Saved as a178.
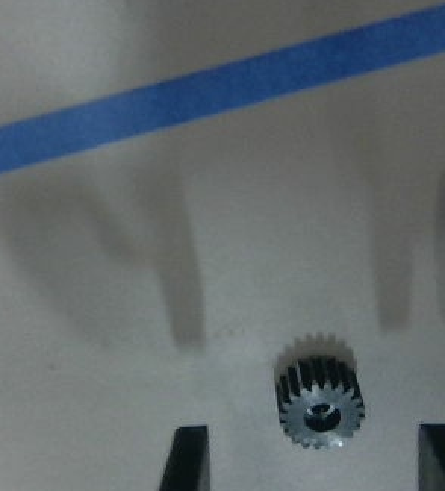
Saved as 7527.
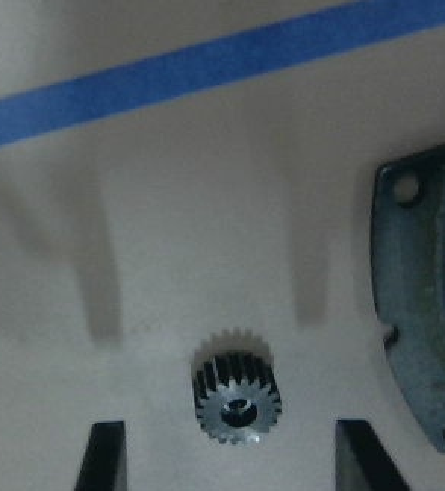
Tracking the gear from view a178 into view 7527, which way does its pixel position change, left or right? Left
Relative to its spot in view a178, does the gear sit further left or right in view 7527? Left
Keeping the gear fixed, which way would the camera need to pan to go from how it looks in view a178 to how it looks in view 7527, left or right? Right
